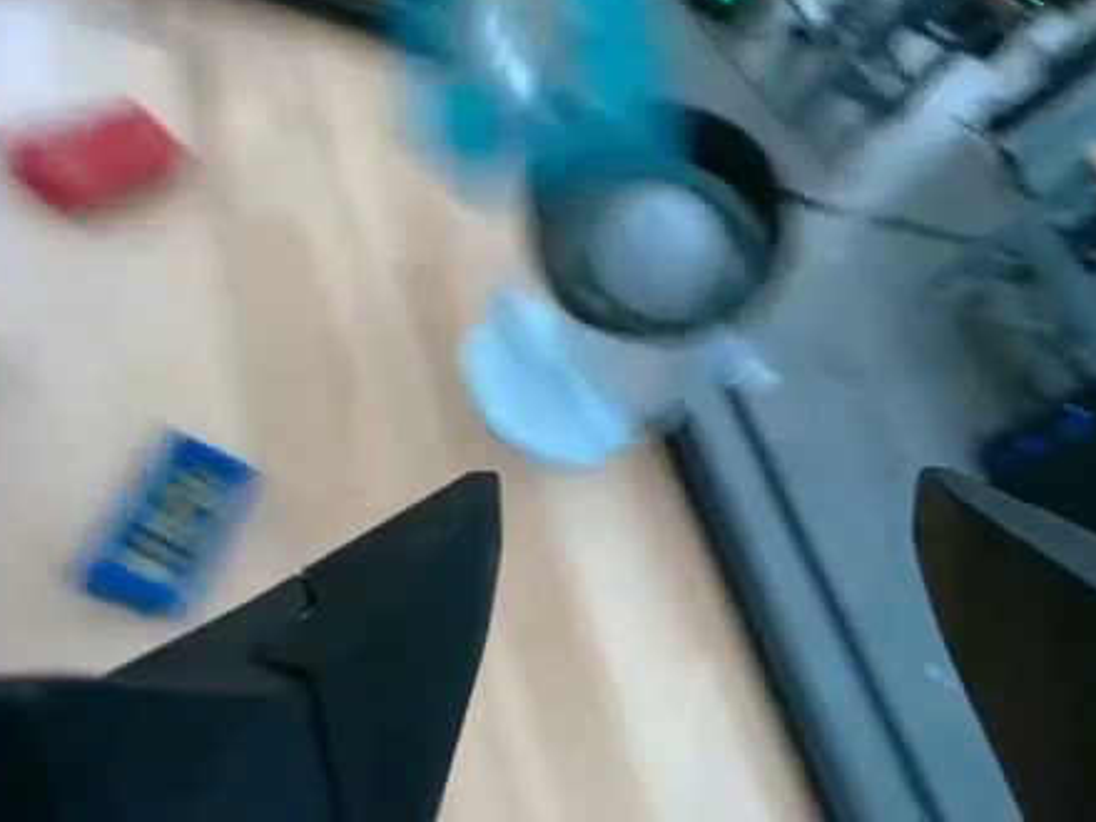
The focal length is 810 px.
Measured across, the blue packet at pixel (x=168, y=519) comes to 3.9 cm.
